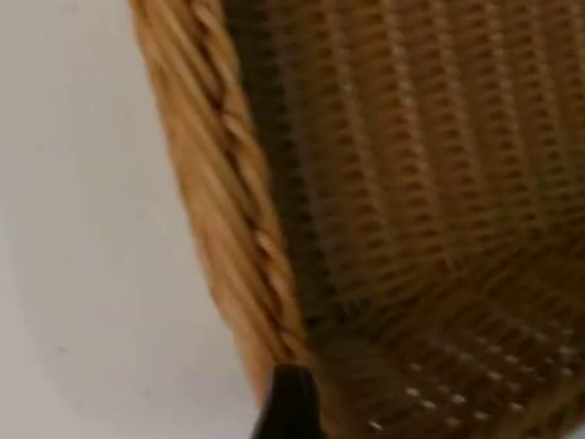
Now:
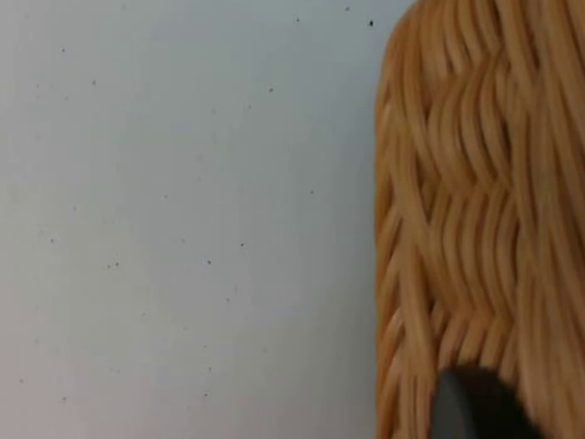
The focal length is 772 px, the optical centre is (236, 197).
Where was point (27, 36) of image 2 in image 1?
out of view
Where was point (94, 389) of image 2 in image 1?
[78, 137]
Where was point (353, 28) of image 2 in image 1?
out of view
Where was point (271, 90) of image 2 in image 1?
out of view
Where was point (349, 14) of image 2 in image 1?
out of view
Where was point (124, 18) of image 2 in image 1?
out of view
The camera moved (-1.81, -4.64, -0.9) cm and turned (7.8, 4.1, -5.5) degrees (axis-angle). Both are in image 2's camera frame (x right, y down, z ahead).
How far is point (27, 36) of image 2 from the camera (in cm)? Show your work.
In image 1: out of view, so can't triangulate
Estimated depth: about 22.5 cm
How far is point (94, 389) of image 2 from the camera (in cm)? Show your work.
In image 1: (78, 137)
Lens distortion: small
Without the rotation = (78, 137) rotated by (-7.8, -4.1, 5.5) degrees = (22, 224)
Shift in y = 224 - 389 = -165 px
Pixels from centre = 224 - 197 = 27 px
Depth = (focal length * move down - pixels from centre * move ahead) / shift = (772 * (-4.64) - 27 * (-0.9)) / (-165) = (-3582.08 - (-24.3)) / (-165) = -3557.78 / (-165) = 21.6 cm
